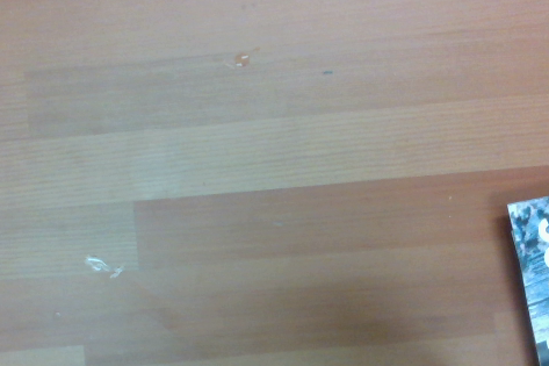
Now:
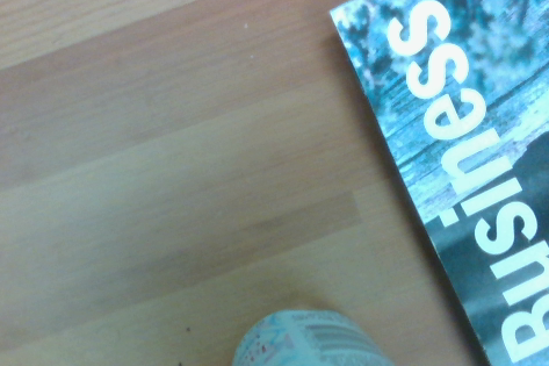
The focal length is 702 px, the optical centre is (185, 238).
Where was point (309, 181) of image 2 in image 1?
[467, 299]
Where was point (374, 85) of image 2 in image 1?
[525, 253]
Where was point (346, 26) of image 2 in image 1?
[516, 215]
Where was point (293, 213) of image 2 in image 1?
[453, 316]
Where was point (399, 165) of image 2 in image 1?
[529, 304]
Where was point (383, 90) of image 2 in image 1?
[529, 257]
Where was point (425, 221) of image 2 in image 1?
[537, 342]
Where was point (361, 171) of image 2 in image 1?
[501, 302]
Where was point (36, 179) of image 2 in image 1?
[299, 255]
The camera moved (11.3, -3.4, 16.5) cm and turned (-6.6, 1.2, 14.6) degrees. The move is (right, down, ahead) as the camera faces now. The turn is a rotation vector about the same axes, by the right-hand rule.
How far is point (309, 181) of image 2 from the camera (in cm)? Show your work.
Same point in image 1: (467, 299)
Lens distortion: small
Without the rotation = (467, 299) rotated by (6.6, -1.2, -14.6) degrees = (447, 148)
Parallax in x = 447 - 309 = 138 px
Pixels from centre = 447 - 185 = 262 px
Depth = (focal length · move right - pixels from centre · move ahead) / parallax = (702 · 11.3 - 262 · 16.5) / 138 = (7932.6 - 4323) / 138 = 3609.6 / 138 = 26.2 cm
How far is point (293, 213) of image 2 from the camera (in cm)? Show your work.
Same point in image 1: (453, 316)
Lens distortion: small
Without the rotation = (453, 316) rotated by (6.6, -1.2, -14.6) degrees = (437, 168)
Parallax in x = 437 - 293 = 144 px
Pixels from centre = 437 - 185 = 252 px
Depth = (focal length · move right - pixels from centre · move ahead) / parallax = (702 · 11.3 - 252 · 16.5) / 144 = (7932.6 - 4158) / 144 = 3774.6 / 144 = 26.2 cm
